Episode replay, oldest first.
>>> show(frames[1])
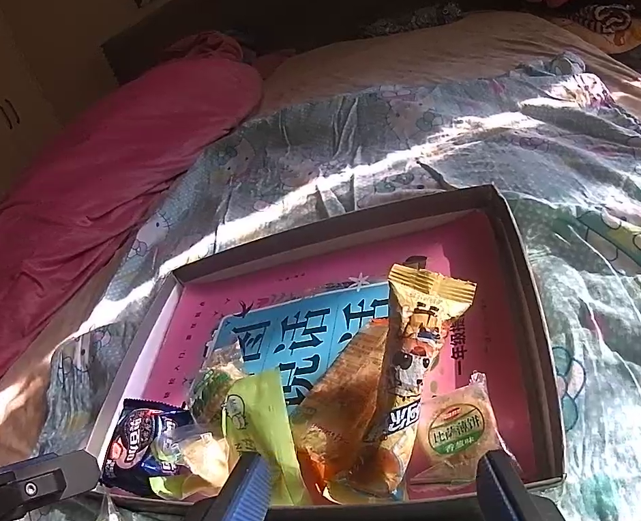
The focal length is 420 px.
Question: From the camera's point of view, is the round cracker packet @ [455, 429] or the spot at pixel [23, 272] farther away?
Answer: The spot at pixel [23, 272]

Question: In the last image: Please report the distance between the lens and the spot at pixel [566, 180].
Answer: Roughly 0.324 meters

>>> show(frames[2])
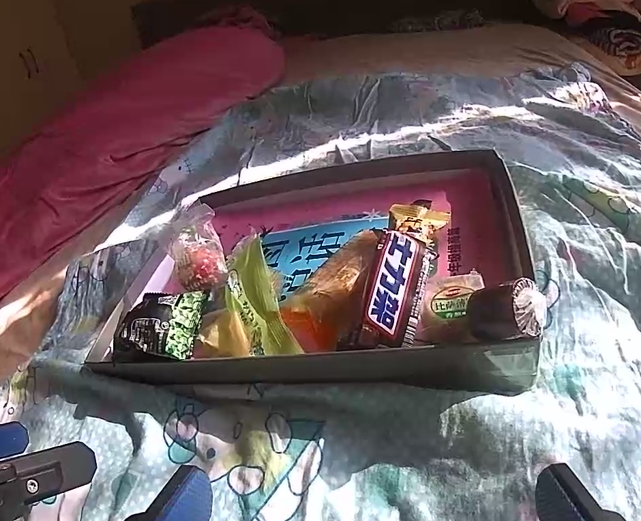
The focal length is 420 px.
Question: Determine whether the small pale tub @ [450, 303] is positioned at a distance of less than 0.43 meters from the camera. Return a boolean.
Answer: True

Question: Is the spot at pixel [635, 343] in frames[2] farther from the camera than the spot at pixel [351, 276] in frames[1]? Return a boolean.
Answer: False

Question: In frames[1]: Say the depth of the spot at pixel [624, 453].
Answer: Roughly 0.141 meters

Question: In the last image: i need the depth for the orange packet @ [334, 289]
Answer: Roughly 0.246 meters

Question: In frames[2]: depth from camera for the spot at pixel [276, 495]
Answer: Roughly 0.183 meters

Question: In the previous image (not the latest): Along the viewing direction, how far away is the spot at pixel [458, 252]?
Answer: Roughly 0.281 meters

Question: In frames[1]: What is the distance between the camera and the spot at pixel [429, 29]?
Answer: Roughly 1.337 meters

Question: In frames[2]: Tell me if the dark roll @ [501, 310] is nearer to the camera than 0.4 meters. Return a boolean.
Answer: True

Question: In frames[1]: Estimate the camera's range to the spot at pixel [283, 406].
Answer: Roughly 0.194 meters

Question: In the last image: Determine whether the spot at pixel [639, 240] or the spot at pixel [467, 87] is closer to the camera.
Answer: The spot at pixel [639, 240]

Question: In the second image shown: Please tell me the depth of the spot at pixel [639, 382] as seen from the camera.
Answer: Roughly 0.166 meters

